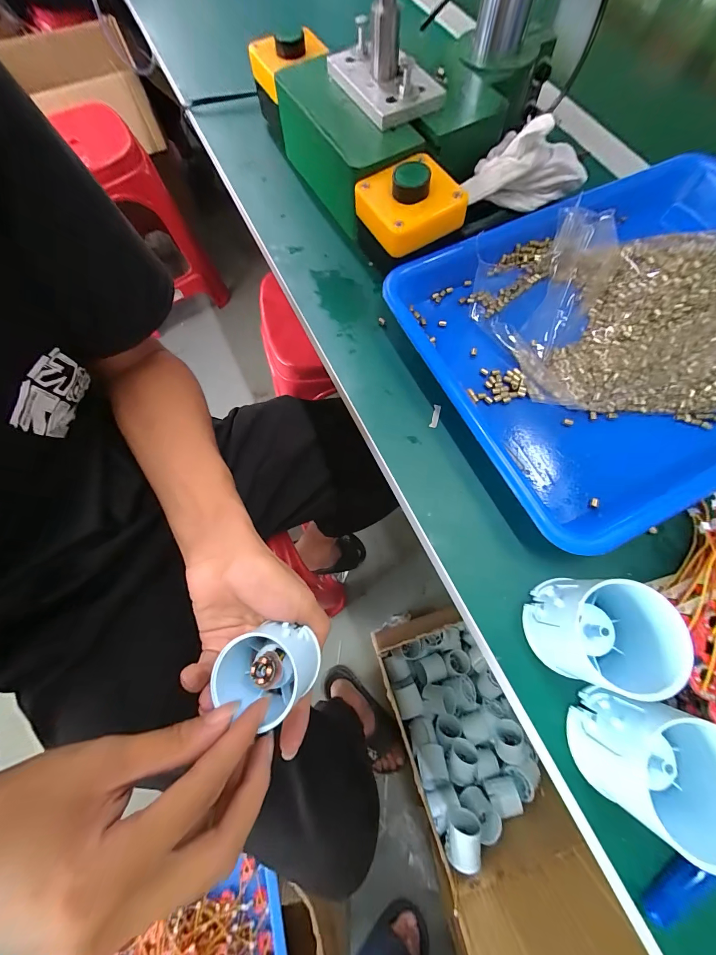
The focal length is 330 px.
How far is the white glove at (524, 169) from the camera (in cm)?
27.6
